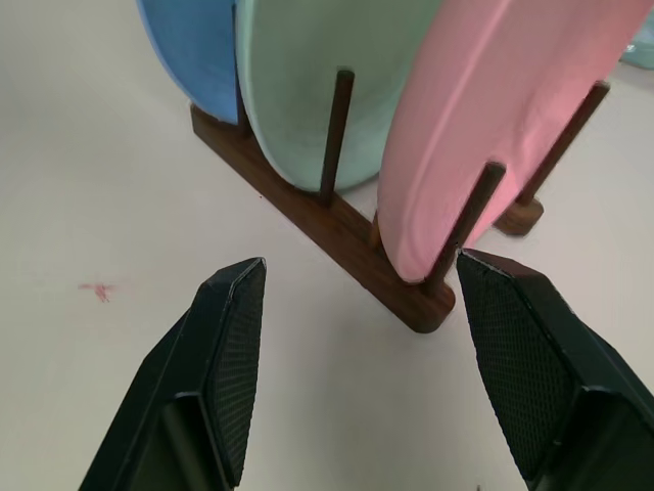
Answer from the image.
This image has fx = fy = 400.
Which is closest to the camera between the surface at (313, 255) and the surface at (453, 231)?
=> The surface at (453, 231).
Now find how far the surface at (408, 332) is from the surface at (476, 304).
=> Approximately 11.2 cm.
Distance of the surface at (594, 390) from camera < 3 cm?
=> No.
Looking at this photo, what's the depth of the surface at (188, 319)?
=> Approximately 7.0 cm.
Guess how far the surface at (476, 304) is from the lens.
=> Approximately 9.0 cm.
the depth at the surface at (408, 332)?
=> Approximately 19.8 cm.
